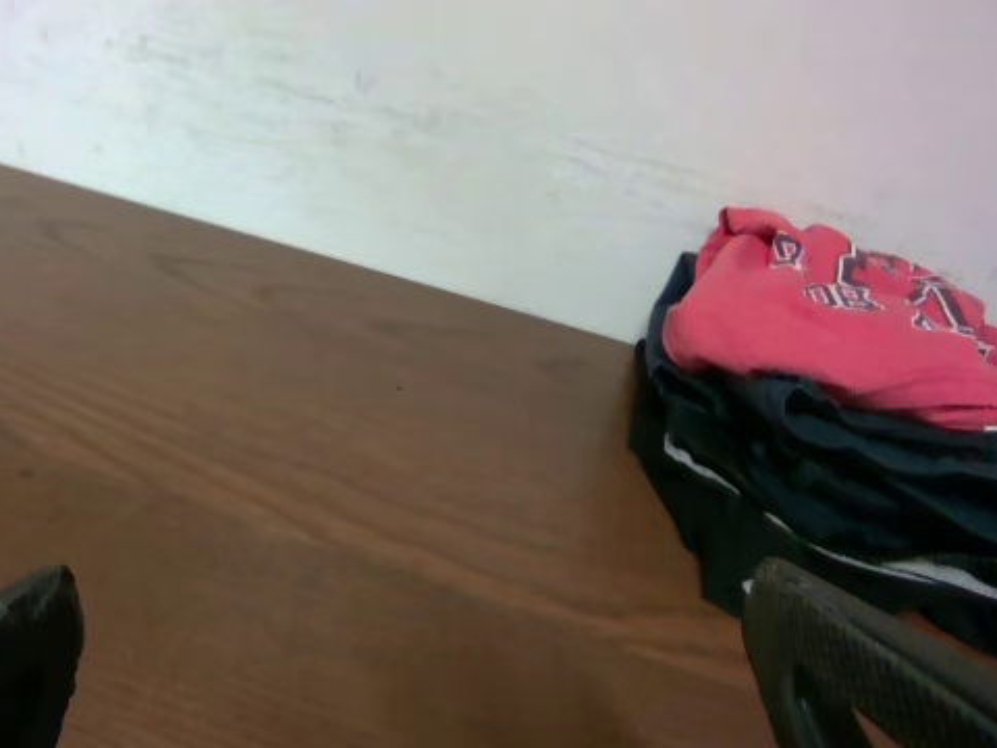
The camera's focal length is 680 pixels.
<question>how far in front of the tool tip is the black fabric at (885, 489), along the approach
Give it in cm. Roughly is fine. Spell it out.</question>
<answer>Twenty-one centimetres.</answer>
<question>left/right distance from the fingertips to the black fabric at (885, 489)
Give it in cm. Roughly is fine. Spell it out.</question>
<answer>Twenty-four centimetres to the right.</answer>
